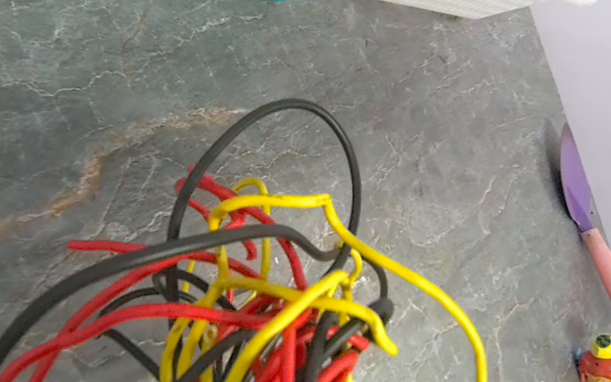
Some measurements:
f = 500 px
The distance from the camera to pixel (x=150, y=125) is 24.5 cm.
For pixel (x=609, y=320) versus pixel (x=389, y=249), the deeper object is pixel (x=609, y=320).
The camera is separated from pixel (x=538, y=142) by 55.6 cm.
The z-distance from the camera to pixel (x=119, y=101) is 23.7 cm.
